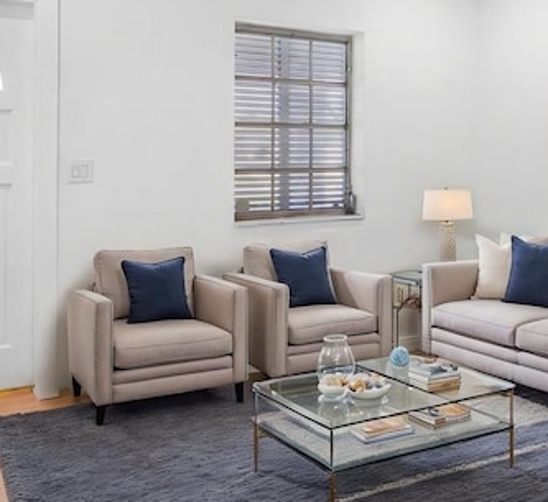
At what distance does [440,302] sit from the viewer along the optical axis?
446cm

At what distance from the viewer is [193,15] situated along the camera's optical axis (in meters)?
3.96

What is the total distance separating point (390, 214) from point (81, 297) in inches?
100

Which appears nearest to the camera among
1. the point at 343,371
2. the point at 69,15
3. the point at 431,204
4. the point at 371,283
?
the point at 343,371

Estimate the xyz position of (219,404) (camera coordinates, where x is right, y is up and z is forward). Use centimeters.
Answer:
(-30, -81, 361)

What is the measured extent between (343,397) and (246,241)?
1786 millimetres

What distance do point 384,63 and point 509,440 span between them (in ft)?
9.09

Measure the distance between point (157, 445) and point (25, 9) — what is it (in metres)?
2.44

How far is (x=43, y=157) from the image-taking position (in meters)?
3.48

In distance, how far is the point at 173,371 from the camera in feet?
11.0

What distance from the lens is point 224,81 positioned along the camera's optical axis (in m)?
4.13

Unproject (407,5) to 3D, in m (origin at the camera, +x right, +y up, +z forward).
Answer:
(1.00, 1.86, 4.90)

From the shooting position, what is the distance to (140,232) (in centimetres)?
389

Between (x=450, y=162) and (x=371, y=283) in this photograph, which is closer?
(x=371, y=283)

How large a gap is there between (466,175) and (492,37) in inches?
43.1

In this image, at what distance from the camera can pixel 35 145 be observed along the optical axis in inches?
138

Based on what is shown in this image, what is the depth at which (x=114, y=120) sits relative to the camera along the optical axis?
3715 mm

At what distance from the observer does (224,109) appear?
164 inches

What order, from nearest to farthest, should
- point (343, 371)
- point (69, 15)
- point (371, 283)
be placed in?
point (343, 371)
point (69, 15)
point (371, 283)

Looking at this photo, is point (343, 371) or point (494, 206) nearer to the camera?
point (343, 371)

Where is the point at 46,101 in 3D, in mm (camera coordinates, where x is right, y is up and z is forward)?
(-1269, 834, 3436)

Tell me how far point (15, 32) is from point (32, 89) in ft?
1.12

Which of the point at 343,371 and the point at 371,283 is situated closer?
the point at 343,371
